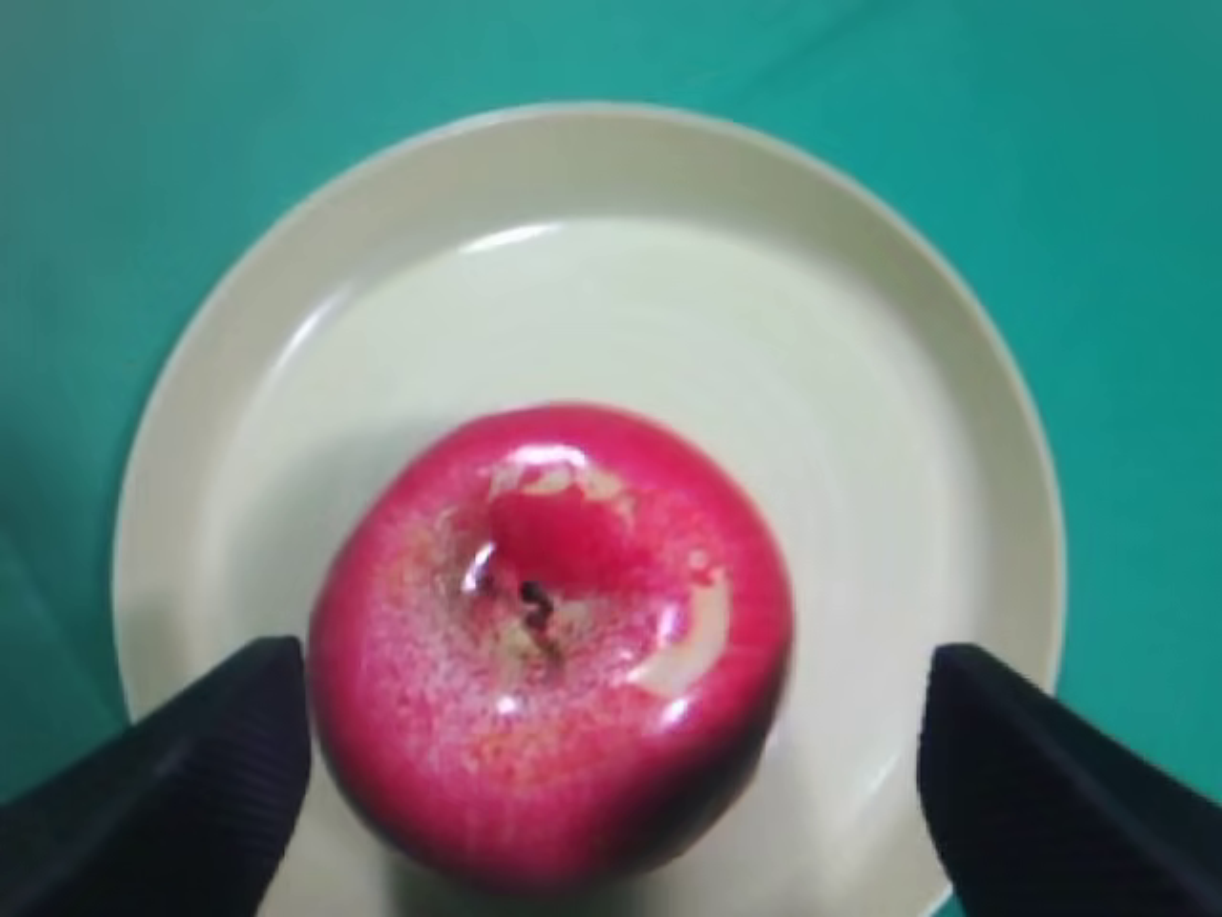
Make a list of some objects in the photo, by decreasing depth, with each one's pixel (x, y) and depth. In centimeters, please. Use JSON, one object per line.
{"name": "beige plate", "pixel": [720, 283], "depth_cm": 21.5}
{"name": "red apple", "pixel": [550, 654], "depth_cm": 13.1}

